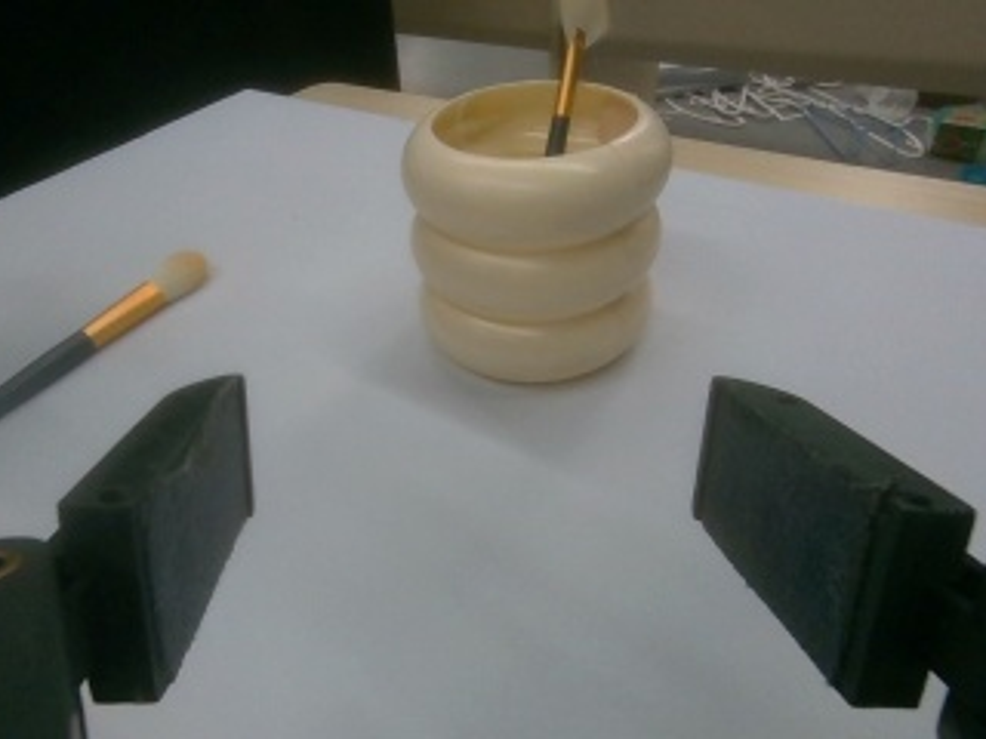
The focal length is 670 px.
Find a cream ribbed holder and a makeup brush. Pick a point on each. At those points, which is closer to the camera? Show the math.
Cream ribbed holder: pixel (537, 226), depth ≈ 23.3 cm
Makeup brush: pixel (183, 272), depth ≈ 37.1 cm
Depths: 23.3 < 37.1
Closer: cream ribbed holder
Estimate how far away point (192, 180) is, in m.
0.490
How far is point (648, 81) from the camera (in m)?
2.067
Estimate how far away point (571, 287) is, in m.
0.250
